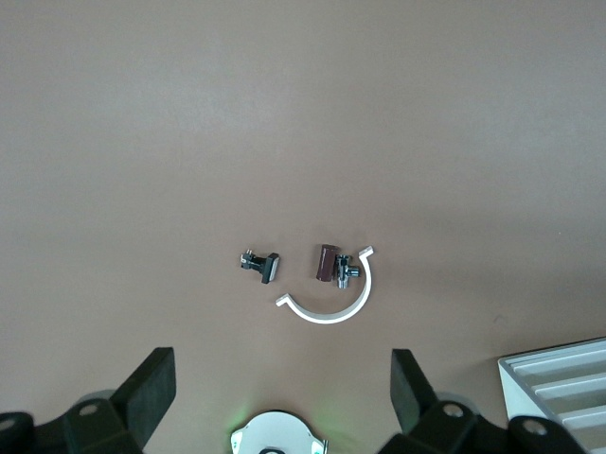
distance from camera to pixel 375,287 ... 66.8 cm
camera range to pixel 438,295 ... 66.5 cm
closest to lens, pixel 184,346 or pixel 407,357 ... pixel 407,357
pixel 151,297 distance from viewpoint ... 69.8 cm
depth of pixel 157,237 ... 67.2 cm
distance from pixel 157,237 to pixel 375,287 ... 40.9 cm
straight-line distance pixel 260,164 to pixel 151,297 ... 33.1 cm
